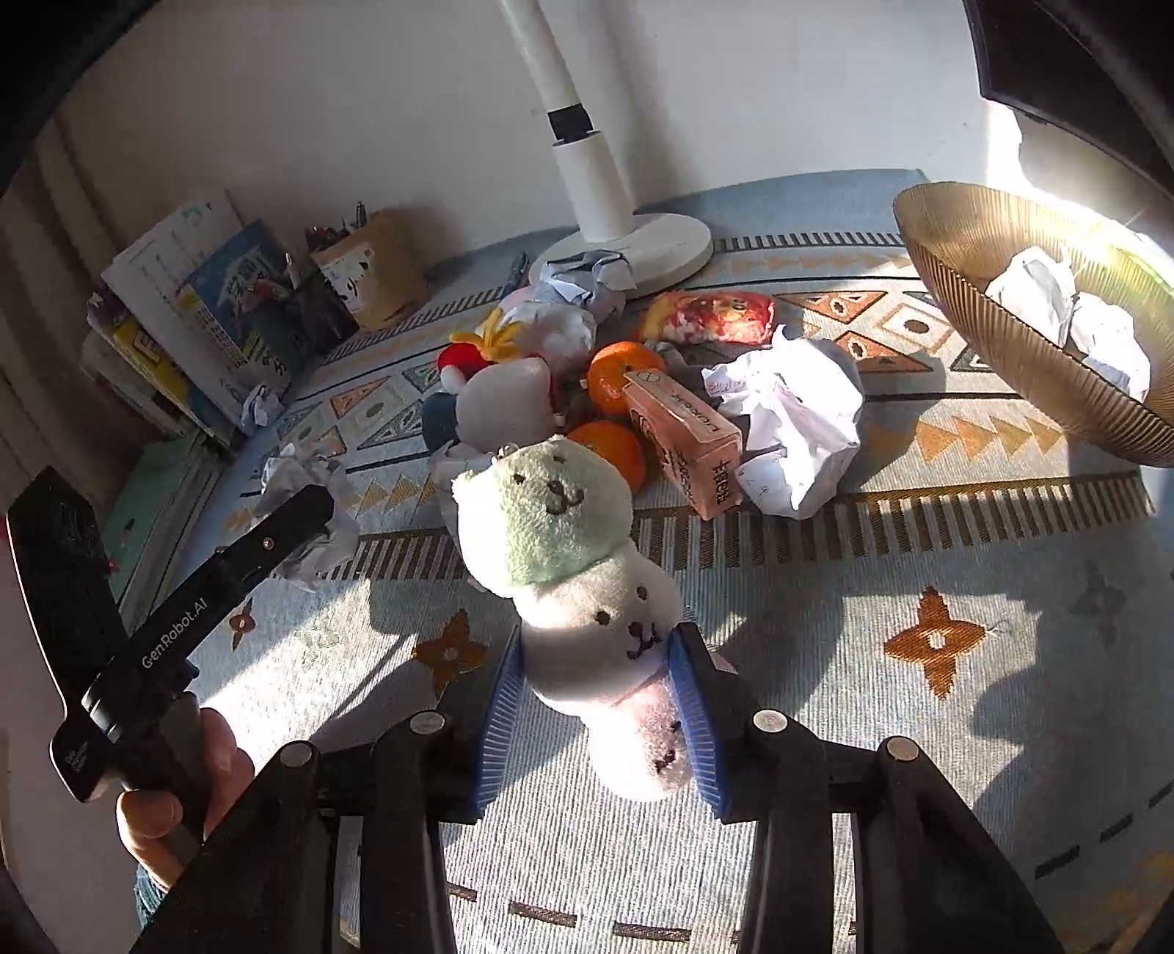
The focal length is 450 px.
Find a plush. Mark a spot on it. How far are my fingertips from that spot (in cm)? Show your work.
Where the fingertips would meet: at (596, 645), depth: about 12.9 cm
Plush: at (580, 580), depth: about 11.2 cm
Ahead = object depth - fingertip depth = 11.2 - 12.9 = -1.7 cm
Right of the fingertips: about -0.4 cm
Down from the fingertips: about -2.2 cm
Straight-line distance = sqrt(ahead^2 + right^2 + down^2) = sqrt((-1.7)^2 + (-0.4)^2 + (-2.2)^2) = 2.8 cm
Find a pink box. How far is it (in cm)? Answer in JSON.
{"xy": [683, 434], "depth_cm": 16.1}
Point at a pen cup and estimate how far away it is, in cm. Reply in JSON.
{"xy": [375, 272], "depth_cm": 37.2}
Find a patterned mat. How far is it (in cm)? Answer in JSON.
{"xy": [954, 558], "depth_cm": 14.0}
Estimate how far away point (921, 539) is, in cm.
14.9
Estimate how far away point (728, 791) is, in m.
0.065
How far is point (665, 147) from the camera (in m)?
0.317
